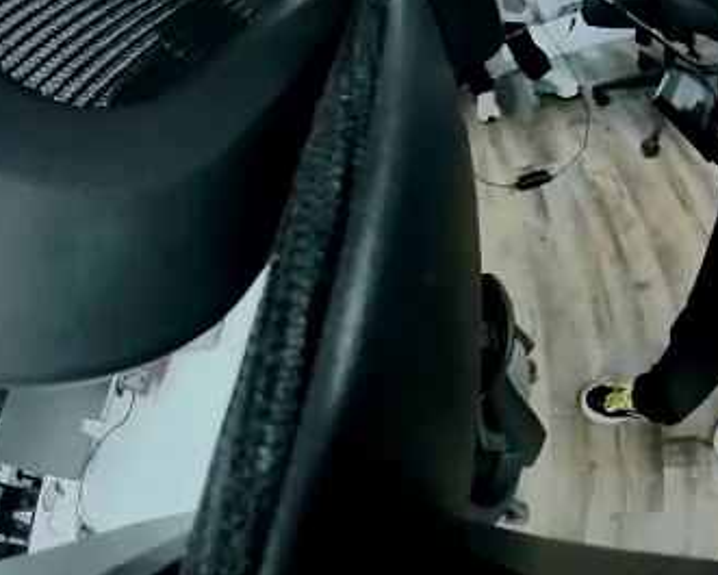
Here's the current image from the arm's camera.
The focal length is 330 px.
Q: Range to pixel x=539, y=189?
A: 49.5 in
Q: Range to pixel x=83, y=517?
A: 18.6 in
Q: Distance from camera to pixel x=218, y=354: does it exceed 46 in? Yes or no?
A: no
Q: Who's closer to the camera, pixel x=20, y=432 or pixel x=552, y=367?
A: pixel x=20, y=432
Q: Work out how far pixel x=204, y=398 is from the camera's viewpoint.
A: 18.3 in
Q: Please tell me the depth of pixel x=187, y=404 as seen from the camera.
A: 18.9 in
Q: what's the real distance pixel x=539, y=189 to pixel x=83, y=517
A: 70.9 in
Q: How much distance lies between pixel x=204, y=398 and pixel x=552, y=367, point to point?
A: 37.7 in
